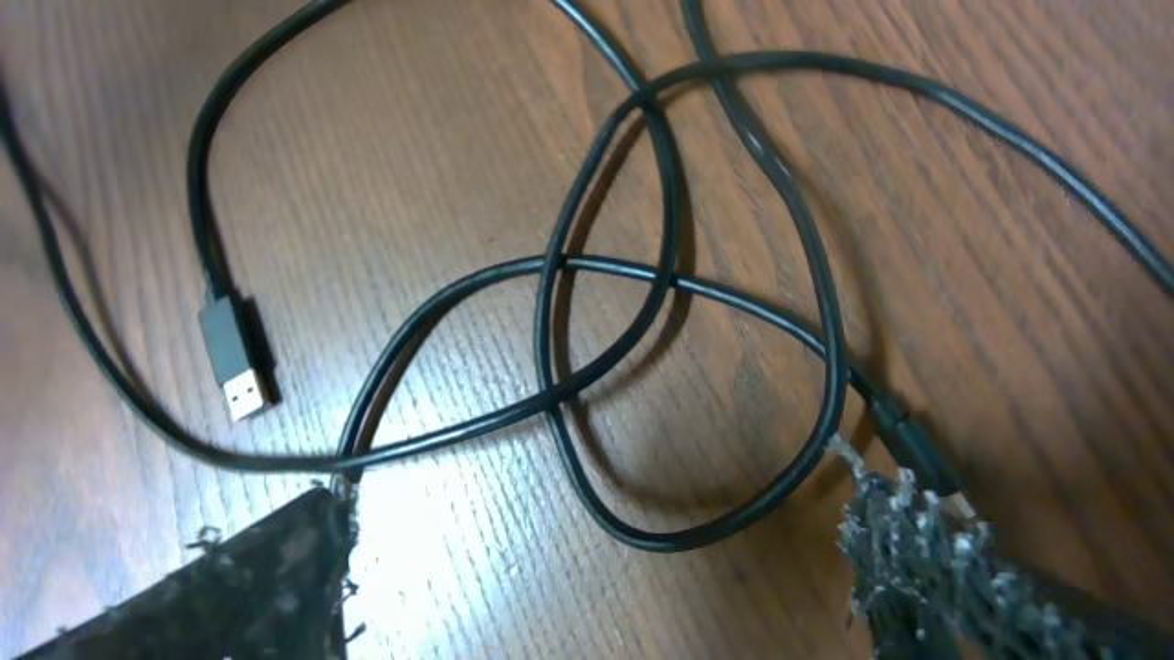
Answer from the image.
Estimate the black USB plug at column 230, row 332's real width, not how big it looks in the image.
=> 1.6 cm
What's the end-to-end length of the black USB plug at column 230, row 332?
[A] 4.1 cm
[B] 1.9 cm
=> A
How much distance separates the camera from the black USB plug at column 230, row 332?
[A] 19.4 cm
[B] 9.8 cm
=> A
